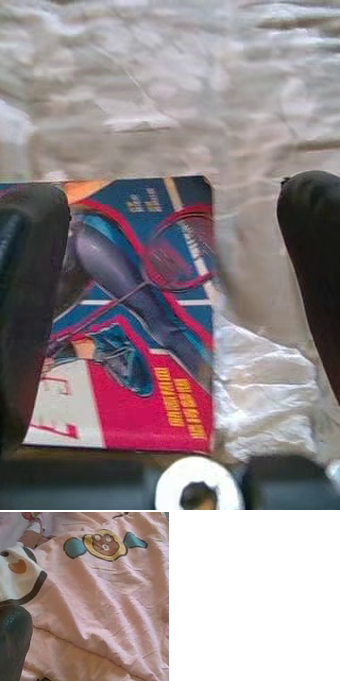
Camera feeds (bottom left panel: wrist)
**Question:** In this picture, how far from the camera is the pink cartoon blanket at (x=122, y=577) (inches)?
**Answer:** It's roughly 16.2 inches from the lens.

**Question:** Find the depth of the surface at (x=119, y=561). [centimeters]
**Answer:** Estimated at 43.4 centimeters.

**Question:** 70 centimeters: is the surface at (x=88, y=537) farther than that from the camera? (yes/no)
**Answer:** No.

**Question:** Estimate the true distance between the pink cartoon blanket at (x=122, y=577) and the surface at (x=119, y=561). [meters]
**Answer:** Just about 0.035 meters.

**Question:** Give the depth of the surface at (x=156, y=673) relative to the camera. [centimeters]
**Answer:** I'd estimate 30.8 centimeters.

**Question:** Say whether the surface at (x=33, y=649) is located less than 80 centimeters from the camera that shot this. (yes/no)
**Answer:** Yes.

